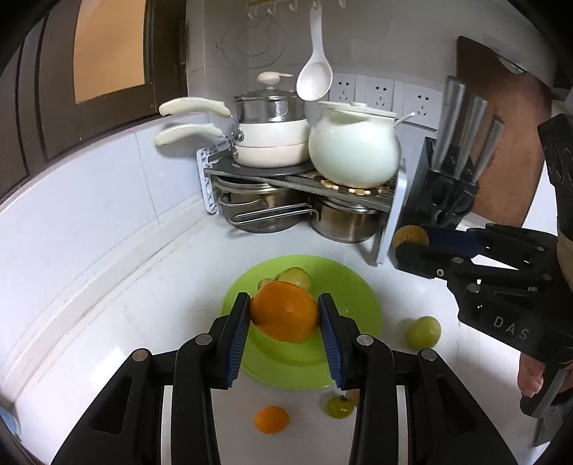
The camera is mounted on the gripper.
point [195, 302] camera depth: 0.314 m
distance from point [329, 139] to point [228, 370]: 0.301 m
3D distance between point [419, 259] and point [323, 210]: 0.296 m
